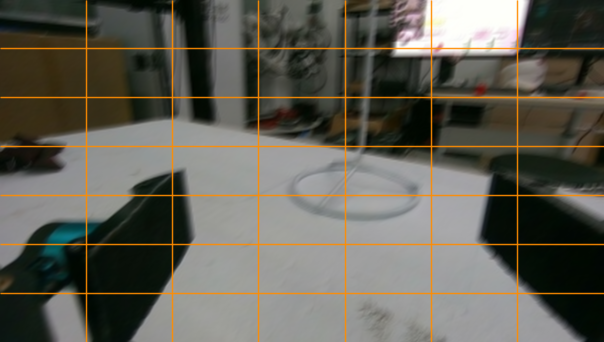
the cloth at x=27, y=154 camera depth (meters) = 0.40
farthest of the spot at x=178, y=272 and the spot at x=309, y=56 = spot at x=309, y=56
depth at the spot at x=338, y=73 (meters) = 3.41
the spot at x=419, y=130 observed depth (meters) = 2.90
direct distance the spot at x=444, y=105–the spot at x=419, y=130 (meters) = 1.24
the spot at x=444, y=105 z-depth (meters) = 1.70
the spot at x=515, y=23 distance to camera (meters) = 1.42
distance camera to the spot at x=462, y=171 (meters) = 0.39
